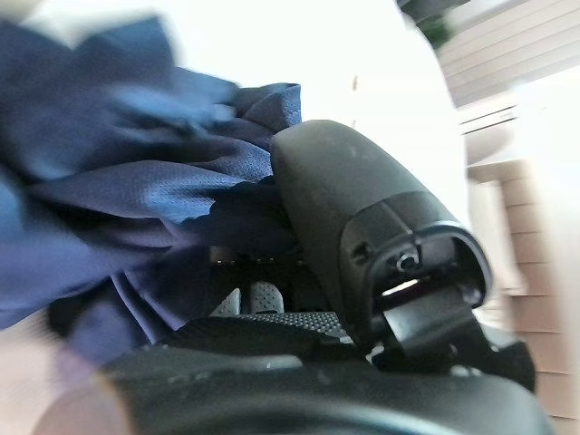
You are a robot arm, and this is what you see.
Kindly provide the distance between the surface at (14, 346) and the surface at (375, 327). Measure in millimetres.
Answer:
Approximately 205 mm.
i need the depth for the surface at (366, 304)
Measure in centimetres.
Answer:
The depth is 5.7 cm.
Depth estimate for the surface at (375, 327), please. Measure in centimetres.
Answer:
I'd estimate 5.7 cm.
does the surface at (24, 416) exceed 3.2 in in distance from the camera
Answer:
yes
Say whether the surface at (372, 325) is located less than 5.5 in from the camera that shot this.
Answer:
yes
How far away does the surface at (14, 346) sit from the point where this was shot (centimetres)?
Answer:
The depth is 15.5 cm.
